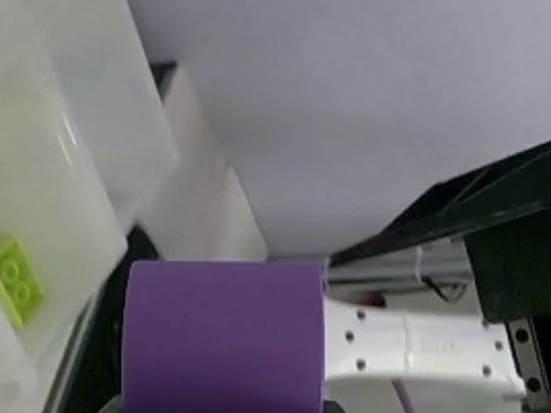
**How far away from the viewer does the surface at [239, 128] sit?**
around 0.82 m

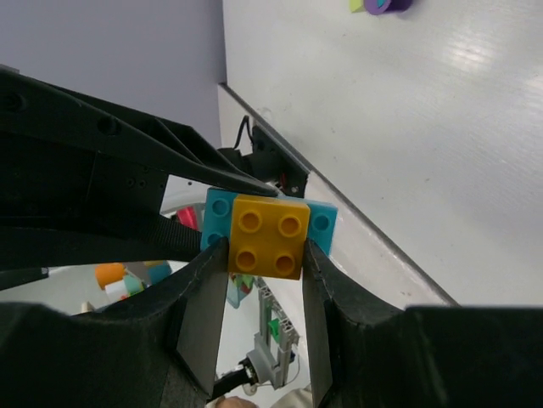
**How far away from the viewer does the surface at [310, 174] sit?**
around 0.56 m

